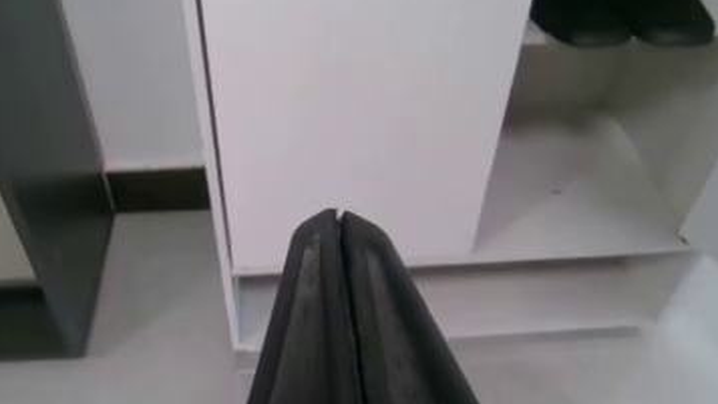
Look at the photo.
<question>Compute the depth difference, the surface at (533,296) minus the surface at (475,260). Report lengths in m.</question>
<answer>Approximately 0.10 metres.</answer>
<question>Let me know the depth of the surface at (449,123). Report lengths in m.</question>
<answer>Approximately 0.56 metres.</answer>
<question>Could you estimate how far the surface at (680,376) is from the camera in m?</question>
<answer>Approximately 0.74 metres.</answer>
<question>what is distance of the surface at (192,41) to the camera
Report lengths in m.</question>
<answer>Approximately 0.48 metres.</answer>
<question>Taking 2 metres as the threshold, is the surface at (574,67) beyond it from the camera?</question>
<answer>No.</answer>
<question>Tell me the distance from the camera to the surface at (266,214). Report lengths in m.</question>
<answer>Approximately 0.59 metres.</answer>
